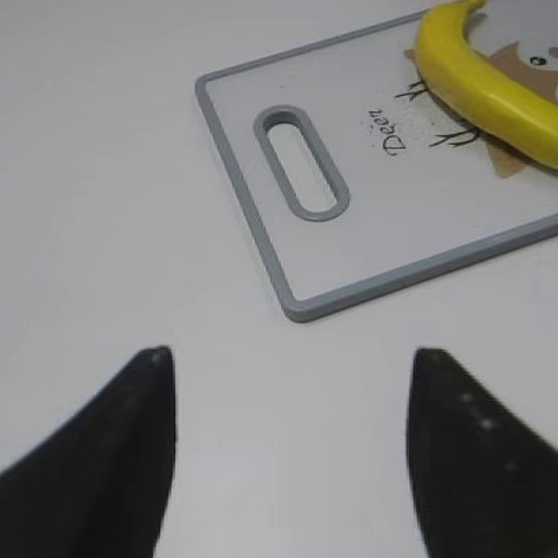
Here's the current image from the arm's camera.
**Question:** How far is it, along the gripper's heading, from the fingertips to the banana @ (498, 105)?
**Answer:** 32.8 centimetres from the fingertips.

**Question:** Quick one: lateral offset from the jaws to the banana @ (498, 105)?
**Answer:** 13.4 centimetres to the right to line up with the banana @ (498, 105).

